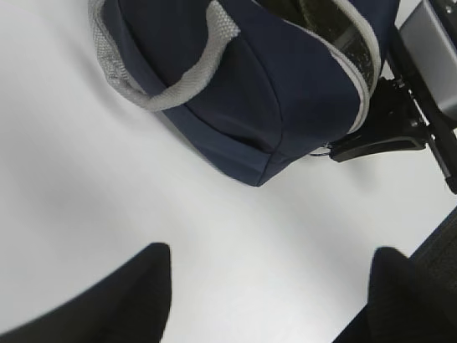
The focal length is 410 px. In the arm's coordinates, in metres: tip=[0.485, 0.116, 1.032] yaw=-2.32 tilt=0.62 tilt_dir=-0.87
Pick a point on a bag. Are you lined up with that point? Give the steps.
Bag: pixel (263, 81)
Where the gripper would land, going straight down: (246, 291)
Offset right in the image ~ -0.001 m
Offset up in the image ~ 0.103 m
Image right, in the arm's axes = (cos(yaw), sin(yaw)) = (cos(-2.32), sin(-2.32)) = (-0.681, -0.732)
Image up, in the arm's axes = (-sin(yaw), cos(yaw)) = (0.732, -0.681)
Move = offset right * image right + offset up * image up = -0.001 * (-0.681, -0.732) + 0.103 * (0.732, -0.681) = (0.076, -0.069) m
Goal = tip + move = (0.485, 0.116) + (0.076, -0.069) = (0.561, 0.047) m
Length of the move = sqrt(0.076**2 + (-0.069)**2) = 0.103 m
Lined up (within 0.02 m)? 0.103 >= 0.02, so no
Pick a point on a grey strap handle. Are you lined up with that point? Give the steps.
Grey strap handle: pixel (223, 29)
Where the gripper would land, going straight down: (246, 291)
Offset right in the image ~ -0.020 m
Offset up in the image ~ 0.122 m
Image right, in the arm's axes = (cos(yaw), sin(yaw)) = (cos(-2.32), sin(-2.32)) = (-0.681, -0.732)
Image up, in the arm's axes = (-sin(yaw), cos(yaw)) = (0.732, -0.681)
Move = offset right * image right + offset up * image up = -0.020 * (-0.681, -0.732) + 0.122 * (0.732, -0.681) = (0.103, -0.068) m
Goal = tip + move = (0.485, 0.116) + (0.103, -0.068) = (0.588, 0.048) m
Length of the move = sqrt(0.103**2 + (-0.068)**2) = 0.123 m
Lined up (within 0.02 m)? 0.123 >= 0.02, so no
